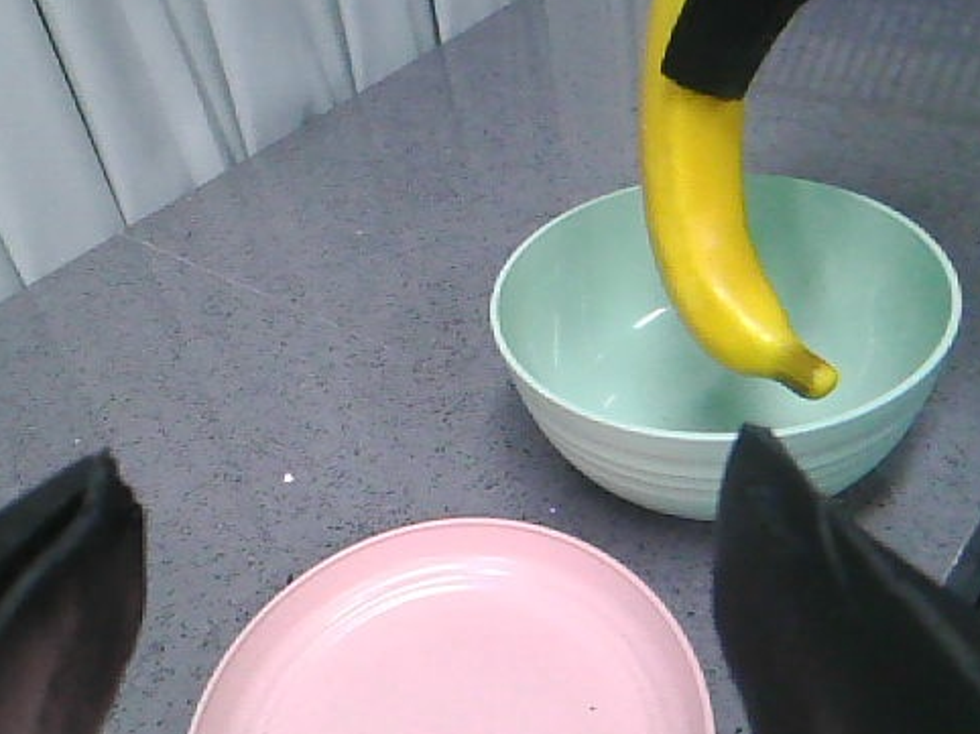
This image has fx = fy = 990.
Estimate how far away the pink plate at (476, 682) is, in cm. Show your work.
True size ≈ 19.2 cm
Edge pixels: (210, 682), (702, 682)
Size in the image = 702 − 210 = 492 px
Depth = focal length × true size / size in the image = 990 × 19.2 / 492 = 38.6 cm
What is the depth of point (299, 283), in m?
0.691
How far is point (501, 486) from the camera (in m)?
0.499
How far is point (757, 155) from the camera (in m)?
0.716
